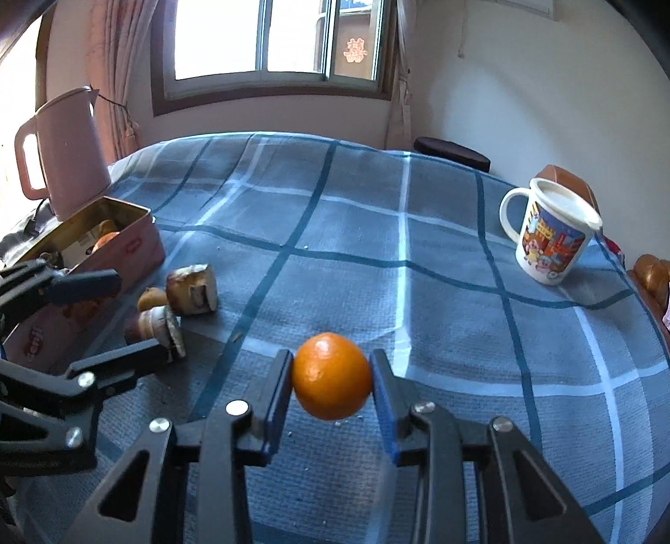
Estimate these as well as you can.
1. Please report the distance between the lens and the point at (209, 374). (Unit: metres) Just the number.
0.135
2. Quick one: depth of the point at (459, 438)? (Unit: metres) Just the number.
0.058
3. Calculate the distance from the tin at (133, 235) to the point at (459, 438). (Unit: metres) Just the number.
0.247
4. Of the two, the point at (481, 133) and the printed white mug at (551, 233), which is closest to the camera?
printed white mug at (551, 233)
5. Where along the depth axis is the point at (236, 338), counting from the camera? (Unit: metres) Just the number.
0.157
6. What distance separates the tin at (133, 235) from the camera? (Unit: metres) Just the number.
0.175
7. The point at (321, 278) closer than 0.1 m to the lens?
no
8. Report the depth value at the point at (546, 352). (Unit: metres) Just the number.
0.161
